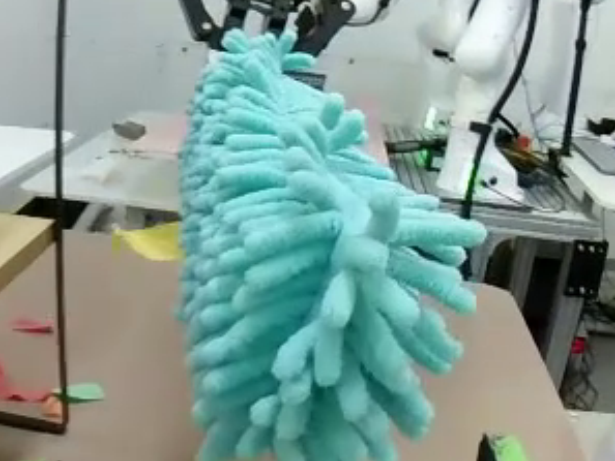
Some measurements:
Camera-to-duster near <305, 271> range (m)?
0.19
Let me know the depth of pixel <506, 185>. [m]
1.78
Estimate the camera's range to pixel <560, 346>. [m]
1.87
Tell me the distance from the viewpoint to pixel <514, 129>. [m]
2.41
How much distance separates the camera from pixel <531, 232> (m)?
1.75
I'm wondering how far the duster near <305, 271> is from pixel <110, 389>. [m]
0.42
